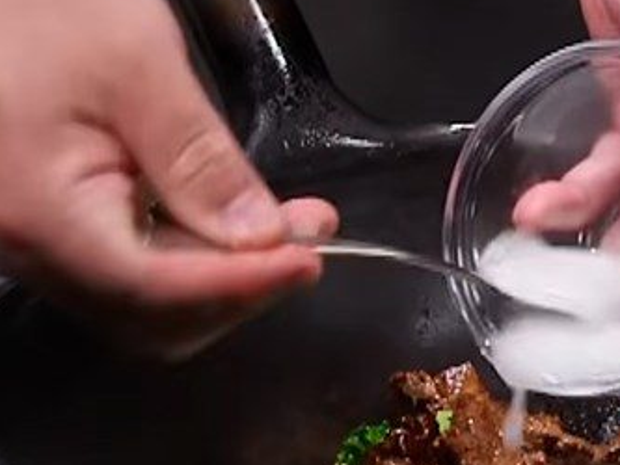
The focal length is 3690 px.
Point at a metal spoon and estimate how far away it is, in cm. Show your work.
Location: (425, 265)
Edge pixels: (298, 239), (581, 317)
Apparent size = √((581 - 298)² + (317 - 239)²) = 294 px
Real size ≈ 7.0 cm
Depth = focal length · real size / apparent size = 3690 · 7.0 / 294 = 87.9 cm
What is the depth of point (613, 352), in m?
0.923
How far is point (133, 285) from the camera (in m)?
0.823
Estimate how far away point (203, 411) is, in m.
0.996
